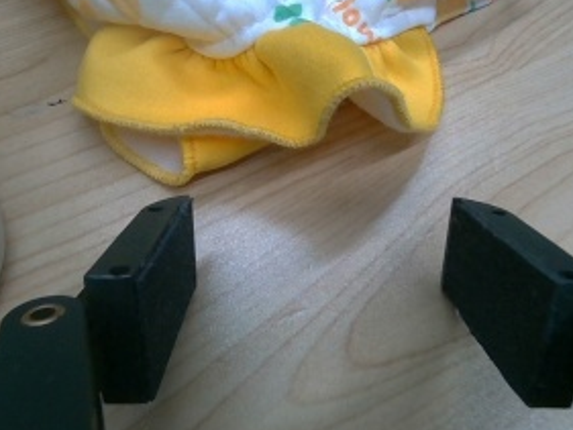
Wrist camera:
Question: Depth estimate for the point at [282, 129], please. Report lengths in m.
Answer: 0.106

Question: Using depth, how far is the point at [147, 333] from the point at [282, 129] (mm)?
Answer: 58

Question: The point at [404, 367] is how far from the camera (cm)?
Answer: 10.1

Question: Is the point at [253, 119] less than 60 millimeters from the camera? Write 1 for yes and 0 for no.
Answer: 0

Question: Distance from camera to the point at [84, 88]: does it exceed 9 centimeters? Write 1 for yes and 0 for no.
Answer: 1

